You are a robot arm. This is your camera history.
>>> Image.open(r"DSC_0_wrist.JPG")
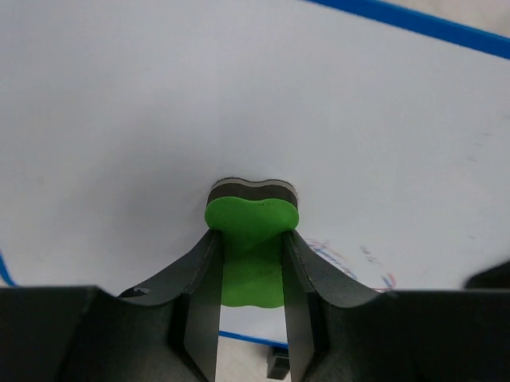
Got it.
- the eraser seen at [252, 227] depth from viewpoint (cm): 12.9
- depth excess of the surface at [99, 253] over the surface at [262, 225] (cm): 5.0
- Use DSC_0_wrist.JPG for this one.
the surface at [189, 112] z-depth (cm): 12.9
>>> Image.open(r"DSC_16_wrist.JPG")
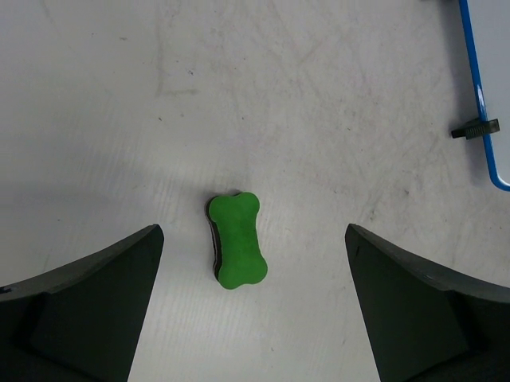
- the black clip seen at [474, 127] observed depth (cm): 32.2
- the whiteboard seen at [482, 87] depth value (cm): 31.9
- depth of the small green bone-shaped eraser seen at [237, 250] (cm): 23.4
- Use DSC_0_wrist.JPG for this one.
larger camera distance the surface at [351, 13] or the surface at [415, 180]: surface at [415, 180]
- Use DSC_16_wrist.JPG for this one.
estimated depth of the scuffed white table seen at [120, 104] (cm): 21.8
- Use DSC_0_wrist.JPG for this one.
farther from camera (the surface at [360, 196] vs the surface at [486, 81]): surface at [360, 196]
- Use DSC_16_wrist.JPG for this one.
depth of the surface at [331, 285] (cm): 29.1
